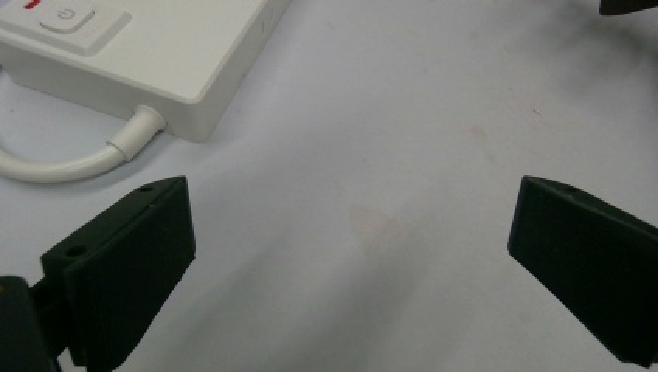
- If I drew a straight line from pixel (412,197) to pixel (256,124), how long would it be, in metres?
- 0.077 m
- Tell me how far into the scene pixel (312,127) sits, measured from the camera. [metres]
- 0.157 m
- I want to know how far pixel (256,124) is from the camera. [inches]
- 6.0 in
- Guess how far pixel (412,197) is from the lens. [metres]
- 0.148 m
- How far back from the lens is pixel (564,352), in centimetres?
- 12.6 cm
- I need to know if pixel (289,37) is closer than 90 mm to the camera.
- no
